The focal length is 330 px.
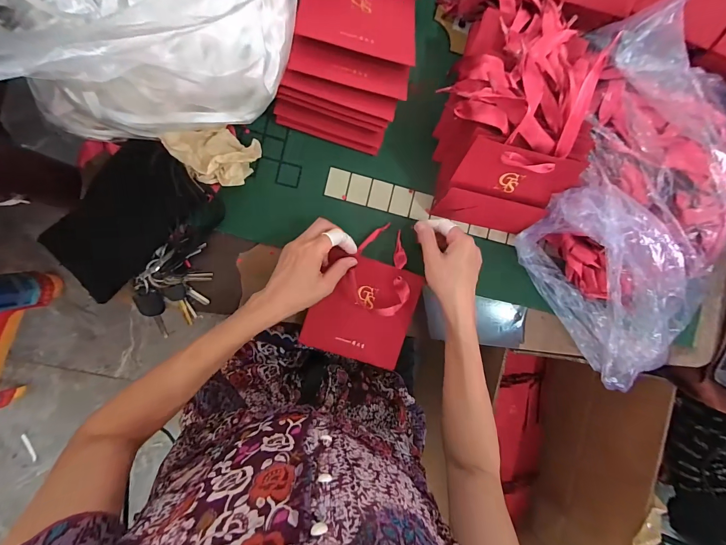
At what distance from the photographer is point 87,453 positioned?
297 mm

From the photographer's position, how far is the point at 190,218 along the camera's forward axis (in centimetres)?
40.6

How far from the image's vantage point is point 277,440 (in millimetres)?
329

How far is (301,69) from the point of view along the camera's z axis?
37.4cm

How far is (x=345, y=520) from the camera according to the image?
0.873 feet

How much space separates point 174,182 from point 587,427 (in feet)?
3.322

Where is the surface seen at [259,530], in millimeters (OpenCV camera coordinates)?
(-75, 188, 239)

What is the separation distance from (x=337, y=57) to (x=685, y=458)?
1019 millimetres

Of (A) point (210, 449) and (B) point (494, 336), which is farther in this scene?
(B) point (494, 336)

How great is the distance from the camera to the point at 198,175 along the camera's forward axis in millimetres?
397

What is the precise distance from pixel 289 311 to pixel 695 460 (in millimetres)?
900

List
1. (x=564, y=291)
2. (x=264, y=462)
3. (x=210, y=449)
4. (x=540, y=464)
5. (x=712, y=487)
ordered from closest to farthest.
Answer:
(x=264, y=462)
(x=210, y=449)
(x=564, y=291)
(x=712, y=487)
(x=540, y=464)

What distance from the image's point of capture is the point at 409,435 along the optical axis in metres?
0.537

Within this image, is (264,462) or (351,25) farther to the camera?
(351,25)

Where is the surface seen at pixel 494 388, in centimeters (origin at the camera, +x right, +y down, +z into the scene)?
(23.7, 20.8, 59.0)

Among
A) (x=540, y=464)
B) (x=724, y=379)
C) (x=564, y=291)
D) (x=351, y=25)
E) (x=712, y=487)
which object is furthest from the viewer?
(x=540, y=464)

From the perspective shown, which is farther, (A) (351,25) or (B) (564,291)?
(B) (564,291)

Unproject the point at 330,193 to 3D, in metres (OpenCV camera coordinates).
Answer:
(-0.045, -0.109, 0.455)

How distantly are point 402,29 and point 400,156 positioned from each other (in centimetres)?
14.6

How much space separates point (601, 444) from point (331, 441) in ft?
2.532

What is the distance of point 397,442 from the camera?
0.430 m

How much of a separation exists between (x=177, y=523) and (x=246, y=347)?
1.041 feet

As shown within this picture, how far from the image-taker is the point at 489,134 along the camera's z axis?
1.175ft
